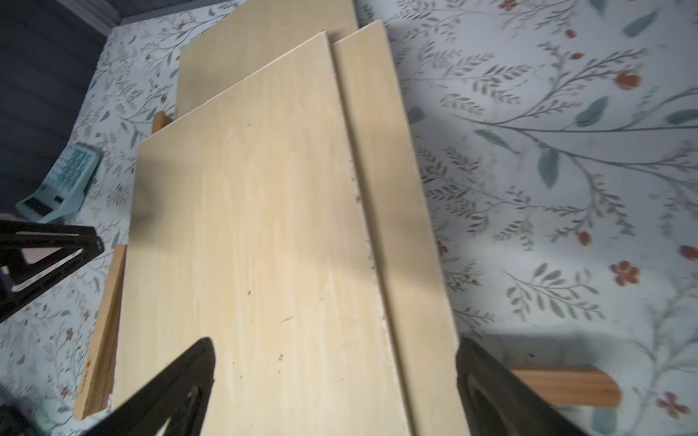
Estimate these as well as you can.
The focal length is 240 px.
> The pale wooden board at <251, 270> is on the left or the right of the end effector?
Left
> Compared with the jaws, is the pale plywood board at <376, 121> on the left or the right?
Right
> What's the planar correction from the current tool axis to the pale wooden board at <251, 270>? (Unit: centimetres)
Left: 8.4 centimetres, down: 5.9 centimetres
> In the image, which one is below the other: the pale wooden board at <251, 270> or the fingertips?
The fingertips
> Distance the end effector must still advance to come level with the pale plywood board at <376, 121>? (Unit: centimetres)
16.3 centimetres
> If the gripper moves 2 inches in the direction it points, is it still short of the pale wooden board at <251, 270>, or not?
Yep
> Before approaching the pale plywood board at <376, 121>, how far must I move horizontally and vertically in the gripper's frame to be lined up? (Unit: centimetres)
Right: 3.2 centimetres, up: 6.0 centimetres
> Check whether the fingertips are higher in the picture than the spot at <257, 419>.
Yep
